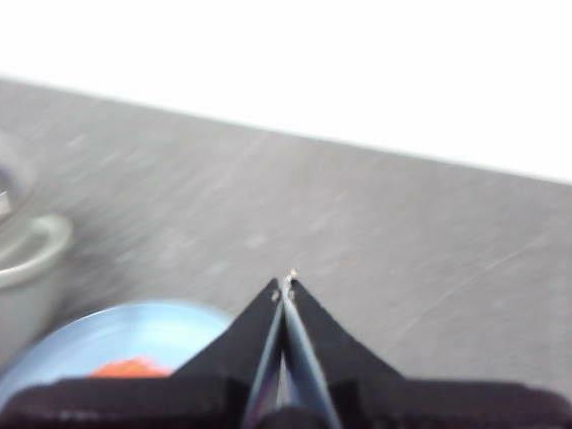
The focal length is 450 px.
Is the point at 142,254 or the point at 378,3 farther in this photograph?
the point at 378,3

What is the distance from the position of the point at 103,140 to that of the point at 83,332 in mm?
399

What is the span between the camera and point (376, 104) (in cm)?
75.0

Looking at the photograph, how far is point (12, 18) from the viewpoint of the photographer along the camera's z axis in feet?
2.753

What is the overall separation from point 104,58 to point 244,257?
0.561 metres

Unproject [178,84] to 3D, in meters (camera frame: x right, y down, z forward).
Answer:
(-0.197, -0.239, 0.827)

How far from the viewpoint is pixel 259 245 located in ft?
1.695

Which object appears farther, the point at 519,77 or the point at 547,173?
the point at 547,173

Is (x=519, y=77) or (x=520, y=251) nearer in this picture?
(x=520, y=251)

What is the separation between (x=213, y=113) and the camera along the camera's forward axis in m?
0.818

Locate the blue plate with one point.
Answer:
(106, 339)

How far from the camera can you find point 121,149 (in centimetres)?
67.4

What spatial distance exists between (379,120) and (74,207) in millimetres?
490

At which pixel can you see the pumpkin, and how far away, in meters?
(131, 369), 0.302 meters

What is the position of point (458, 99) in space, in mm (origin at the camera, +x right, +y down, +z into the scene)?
(269, -180, 707)

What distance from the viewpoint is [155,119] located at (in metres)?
0.772

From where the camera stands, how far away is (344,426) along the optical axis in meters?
0.065

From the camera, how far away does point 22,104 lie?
2.527 feet

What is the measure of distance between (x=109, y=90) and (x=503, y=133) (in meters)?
0.704
